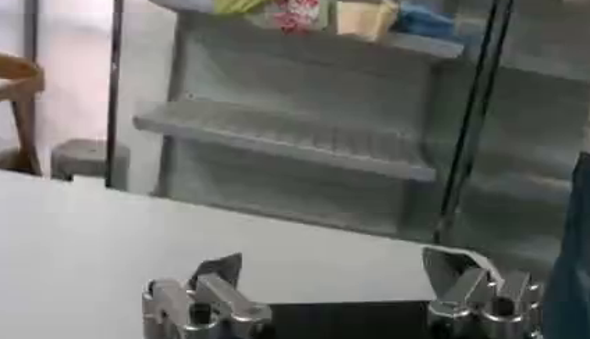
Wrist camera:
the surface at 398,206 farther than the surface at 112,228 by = 113.6 cm
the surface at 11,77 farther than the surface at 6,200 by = 122.9 cm
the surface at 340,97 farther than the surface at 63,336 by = 127.6 cm
